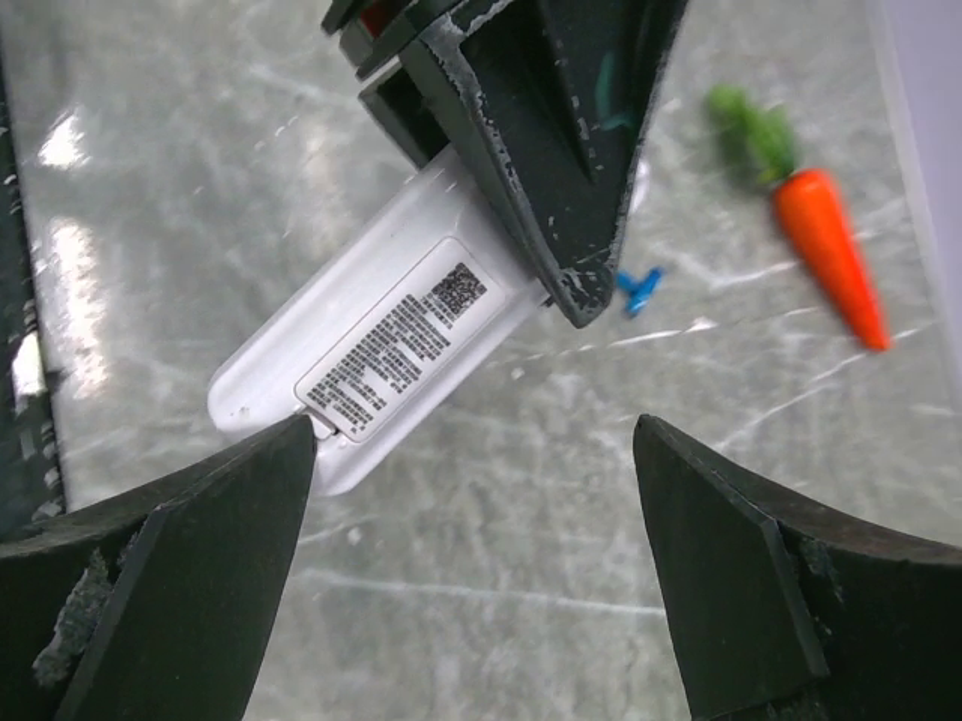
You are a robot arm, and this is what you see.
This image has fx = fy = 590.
Q: State the lateral offset of the carrot with respect to the gripper tips. Measure in cm.
A: Around 25.3 centimetres to the right.
Q: how far forward along the tool axis is the carrot relative to the finger tips
Measure in cm.
A: Around 31.6 centimetres to go.
